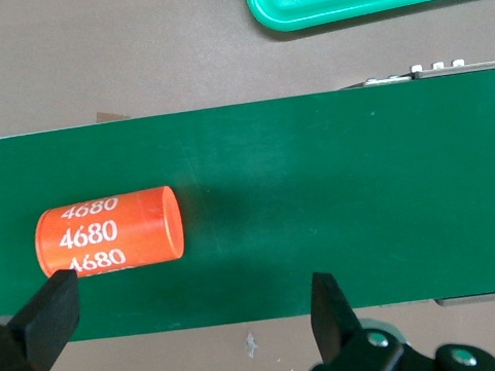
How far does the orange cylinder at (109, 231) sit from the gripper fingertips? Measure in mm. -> 91
